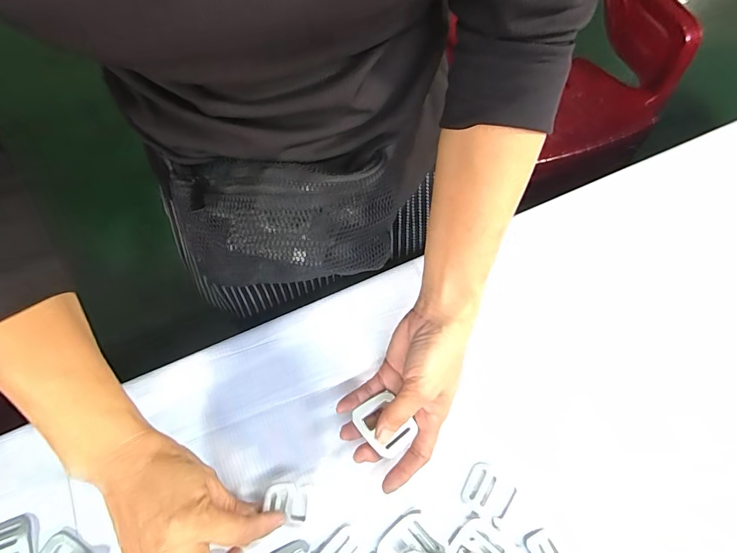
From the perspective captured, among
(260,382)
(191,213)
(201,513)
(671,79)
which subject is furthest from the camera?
(671,79)

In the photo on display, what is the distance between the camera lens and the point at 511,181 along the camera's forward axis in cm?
27.6

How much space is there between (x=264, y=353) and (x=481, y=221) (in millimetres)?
239

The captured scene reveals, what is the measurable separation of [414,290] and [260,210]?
18.3cm

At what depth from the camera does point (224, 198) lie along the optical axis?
301 mm

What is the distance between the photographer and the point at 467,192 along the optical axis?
0.285 metres

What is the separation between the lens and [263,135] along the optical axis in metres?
0.270

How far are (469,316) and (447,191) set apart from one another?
3.73 inches

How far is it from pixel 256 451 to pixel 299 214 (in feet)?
0.702

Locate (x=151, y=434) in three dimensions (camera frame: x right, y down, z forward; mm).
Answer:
(-153, 111, 280)

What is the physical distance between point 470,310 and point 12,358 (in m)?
0.300

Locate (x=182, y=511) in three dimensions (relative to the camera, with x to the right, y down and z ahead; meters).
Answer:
(-0.120, 0.152, 0.257)

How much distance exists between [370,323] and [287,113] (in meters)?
0.217

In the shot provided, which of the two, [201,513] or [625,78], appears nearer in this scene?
[201,513]

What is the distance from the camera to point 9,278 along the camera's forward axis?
0.251 metres

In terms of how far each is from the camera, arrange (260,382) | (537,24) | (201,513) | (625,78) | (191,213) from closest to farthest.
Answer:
(537,24)
(201,513)
(191,213)
(260,382)
(625,78)

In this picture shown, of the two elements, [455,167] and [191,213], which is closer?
[455,167]

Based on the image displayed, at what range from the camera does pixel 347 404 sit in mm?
330

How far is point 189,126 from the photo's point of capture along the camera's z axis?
11.07 inches

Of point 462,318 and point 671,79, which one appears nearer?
point 462,318

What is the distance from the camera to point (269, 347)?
1.284 ft

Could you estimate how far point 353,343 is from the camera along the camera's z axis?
39.5cm

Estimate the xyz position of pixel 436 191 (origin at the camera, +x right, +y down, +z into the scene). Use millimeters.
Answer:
(53, -65, 308)
